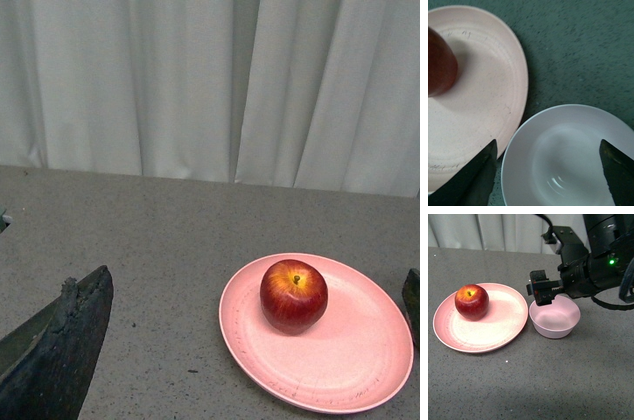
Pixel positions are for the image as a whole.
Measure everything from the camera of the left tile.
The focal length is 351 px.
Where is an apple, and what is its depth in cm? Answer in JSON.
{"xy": [293, 297], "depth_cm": 38.5}
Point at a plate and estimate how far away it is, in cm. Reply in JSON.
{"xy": [337, 351], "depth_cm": 40.6}
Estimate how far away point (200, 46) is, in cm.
60.1
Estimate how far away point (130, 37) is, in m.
0.61
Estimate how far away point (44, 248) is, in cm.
53.8
